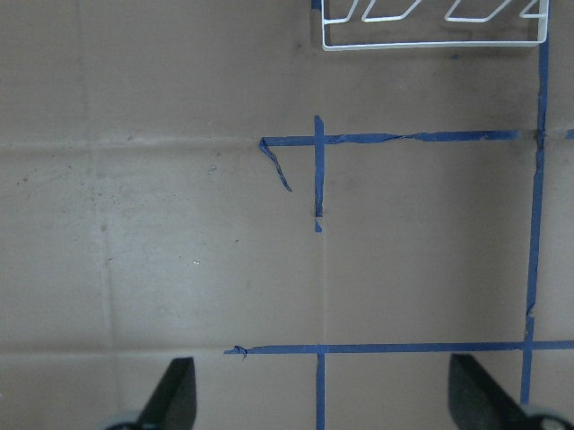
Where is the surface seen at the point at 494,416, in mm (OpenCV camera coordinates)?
(56, 55, 112)

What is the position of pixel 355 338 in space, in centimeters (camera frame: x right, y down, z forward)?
(7.8, 14.4, 48.7)

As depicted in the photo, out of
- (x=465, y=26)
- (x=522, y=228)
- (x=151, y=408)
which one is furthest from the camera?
(x=522, y=228)

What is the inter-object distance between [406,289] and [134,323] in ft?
1.048

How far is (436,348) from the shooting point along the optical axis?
48.5cm

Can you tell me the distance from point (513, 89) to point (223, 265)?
14.60 inches

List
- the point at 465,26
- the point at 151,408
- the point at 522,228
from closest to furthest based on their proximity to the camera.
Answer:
the point at 151,408 → the point at 465,26 → the point at 522,228

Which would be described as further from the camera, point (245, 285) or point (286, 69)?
point (245, 285)

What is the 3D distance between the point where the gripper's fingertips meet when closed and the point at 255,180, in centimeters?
32.2

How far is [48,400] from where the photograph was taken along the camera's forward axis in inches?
19.90

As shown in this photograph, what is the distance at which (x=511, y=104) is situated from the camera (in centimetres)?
44.8

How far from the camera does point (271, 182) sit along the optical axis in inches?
18.26

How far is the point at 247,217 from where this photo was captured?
1.541 ft

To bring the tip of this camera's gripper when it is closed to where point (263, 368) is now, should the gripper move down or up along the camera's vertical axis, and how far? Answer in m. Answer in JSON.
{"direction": "down", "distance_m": 0.125}

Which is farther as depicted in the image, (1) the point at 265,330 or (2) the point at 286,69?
(1) the point at 265,330

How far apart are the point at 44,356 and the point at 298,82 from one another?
43.8 centimetres

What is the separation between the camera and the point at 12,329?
19.41 inches

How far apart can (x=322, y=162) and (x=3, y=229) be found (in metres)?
0.373

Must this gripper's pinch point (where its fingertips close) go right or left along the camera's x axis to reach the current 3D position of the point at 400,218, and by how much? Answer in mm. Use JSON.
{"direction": "right", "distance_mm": 113}

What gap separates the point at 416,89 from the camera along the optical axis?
1.468ft

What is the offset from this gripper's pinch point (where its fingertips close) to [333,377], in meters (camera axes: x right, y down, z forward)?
(0.041, 0.135, 0.333)

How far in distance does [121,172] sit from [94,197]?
43 millimetres

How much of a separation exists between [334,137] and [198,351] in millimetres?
294

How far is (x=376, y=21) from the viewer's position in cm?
43.7

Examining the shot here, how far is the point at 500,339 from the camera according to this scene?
0.484 metres

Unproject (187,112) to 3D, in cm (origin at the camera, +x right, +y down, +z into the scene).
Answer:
(-11.0, -11.2, 45.5)

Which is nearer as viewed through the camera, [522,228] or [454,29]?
[454,29]
